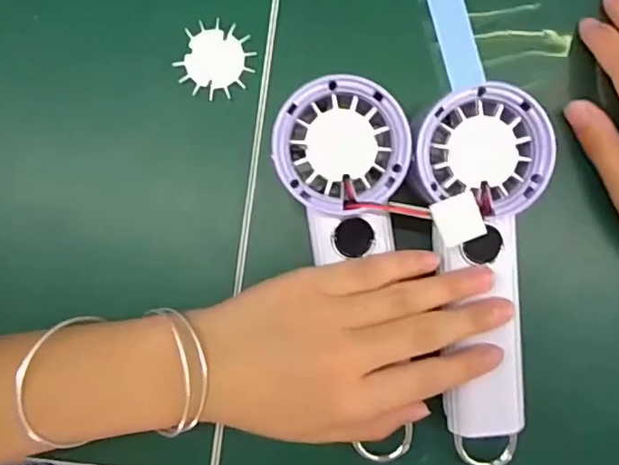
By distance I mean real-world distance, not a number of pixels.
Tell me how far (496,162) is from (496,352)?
94mm

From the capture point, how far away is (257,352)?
10.66 inches

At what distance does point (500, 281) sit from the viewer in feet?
0.91

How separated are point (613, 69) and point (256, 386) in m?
0.25

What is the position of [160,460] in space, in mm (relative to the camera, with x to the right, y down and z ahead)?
(-79, 121, 303)

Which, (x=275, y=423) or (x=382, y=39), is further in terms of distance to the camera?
(x=382, y=39)

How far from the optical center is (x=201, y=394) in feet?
0.89

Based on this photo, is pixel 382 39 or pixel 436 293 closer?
pixel 436 293

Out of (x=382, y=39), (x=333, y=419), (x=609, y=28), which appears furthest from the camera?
(x=382, y=39)

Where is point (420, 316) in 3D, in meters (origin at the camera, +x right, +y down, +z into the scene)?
(0.052, 0.040, 0.263)

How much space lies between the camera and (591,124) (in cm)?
29.7

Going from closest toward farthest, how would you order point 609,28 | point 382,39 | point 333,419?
1. point 333,419
2. point 609,28
3. point 382,39

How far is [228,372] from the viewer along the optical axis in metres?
0.27

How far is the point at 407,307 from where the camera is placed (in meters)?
0.26

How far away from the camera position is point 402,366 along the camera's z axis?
260mm

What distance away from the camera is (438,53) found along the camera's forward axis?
31.6cm

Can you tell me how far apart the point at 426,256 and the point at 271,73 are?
0.14m

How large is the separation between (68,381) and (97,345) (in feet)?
0.07

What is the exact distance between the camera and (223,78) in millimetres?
315

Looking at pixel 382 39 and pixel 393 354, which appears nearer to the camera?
pixel 393 354

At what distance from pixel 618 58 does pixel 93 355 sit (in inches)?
12.19

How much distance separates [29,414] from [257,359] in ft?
0.36

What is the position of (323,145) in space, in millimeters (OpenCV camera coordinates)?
(6, -40, 262)
